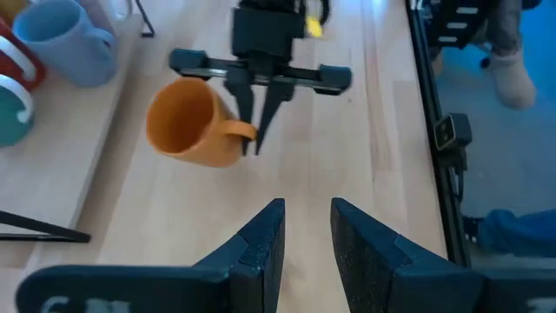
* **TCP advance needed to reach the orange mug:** 230 mm.
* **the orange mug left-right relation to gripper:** Left.
